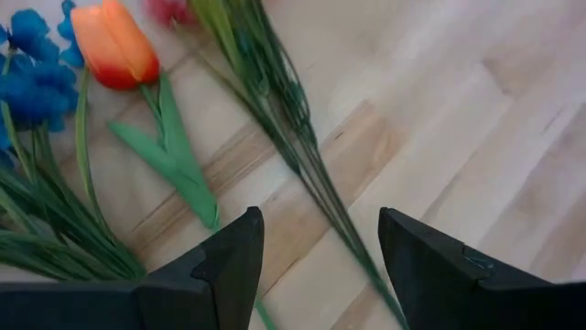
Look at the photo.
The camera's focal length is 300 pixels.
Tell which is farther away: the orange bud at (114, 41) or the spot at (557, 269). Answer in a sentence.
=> The spot at (557, 269) is the farther one.
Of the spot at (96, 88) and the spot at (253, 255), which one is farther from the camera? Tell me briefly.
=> Probably the spot at (96, 88).
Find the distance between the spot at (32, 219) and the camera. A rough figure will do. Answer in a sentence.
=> The depth is 0.16 meters.
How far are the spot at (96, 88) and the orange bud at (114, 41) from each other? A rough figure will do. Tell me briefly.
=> About 0.04 meters, straight-line.
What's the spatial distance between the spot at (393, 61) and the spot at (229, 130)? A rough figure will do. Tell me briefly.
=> approx 0.13 meters
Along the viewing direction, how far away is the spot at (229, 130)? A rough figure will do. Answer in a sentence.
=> The camera is 0.19 meters from the spot at (229, 130).
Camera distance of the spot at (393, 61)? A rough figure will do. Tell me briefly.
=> Around 0.22 meters.
